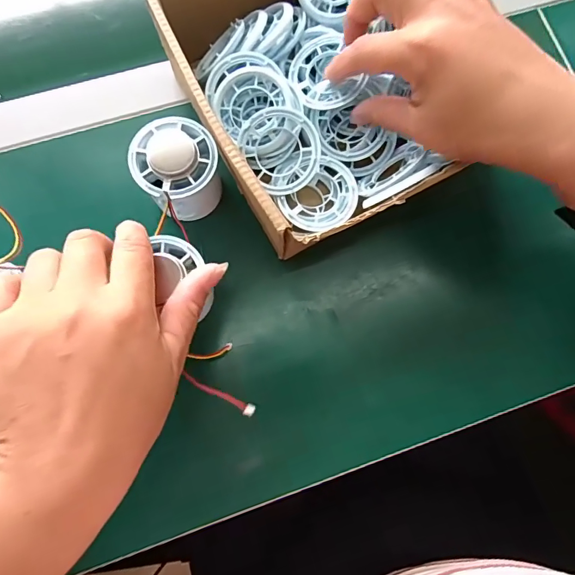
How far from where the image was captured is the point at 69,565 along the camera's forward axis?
19.0cm

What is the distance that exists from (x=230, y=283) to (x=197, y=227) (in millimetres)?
47

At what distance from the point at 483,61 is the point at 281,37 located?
0.491 feet

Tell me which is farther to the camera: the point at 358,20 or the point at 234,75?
the point at 234,75

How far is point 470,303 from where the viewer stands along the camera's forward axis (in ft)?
1.107

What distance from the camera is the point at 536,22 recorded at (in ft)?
1.142

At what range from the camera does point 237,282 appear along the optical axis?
0.300m

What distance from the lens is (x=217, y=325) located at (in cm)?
29.3

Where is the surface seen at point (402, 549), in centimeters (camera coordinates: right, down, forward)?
(12.6, 28.7, 46.0)

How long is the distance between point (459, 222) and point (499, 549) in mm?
369

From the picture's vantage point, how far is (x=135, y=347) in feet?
0.607

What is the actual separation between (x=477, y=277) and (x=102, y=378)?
0.283m

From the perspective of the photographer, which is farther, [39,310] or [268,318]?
[268,318]

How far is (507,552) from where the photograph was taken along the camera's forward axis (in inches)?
17.65

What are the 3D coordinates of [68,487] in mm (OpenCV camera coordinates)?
(-91, 82, 170)

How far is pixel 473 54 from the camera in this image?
0.198m

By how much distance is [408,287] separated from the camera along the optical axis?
0.997 feet

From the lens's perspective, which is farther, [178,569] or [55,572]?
[178,569]

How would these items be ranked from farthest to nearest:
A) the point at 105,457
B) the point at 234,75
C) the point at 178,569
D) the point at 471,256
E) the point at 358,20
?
the point at 178,569 → the point at 471,256 → the point at 234,75 → the point at 358,20 → the point at 105,457

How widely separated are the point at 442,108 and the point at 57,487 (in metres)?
0.258

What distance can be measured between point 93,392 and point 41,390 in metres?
0.021

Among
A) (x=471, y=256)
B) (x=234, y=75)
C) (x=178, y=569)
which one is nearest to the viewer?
(x=234, y=75)

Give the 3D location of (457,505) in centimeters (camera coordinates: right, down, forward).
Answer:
(19.5, 24.9, 47.8)
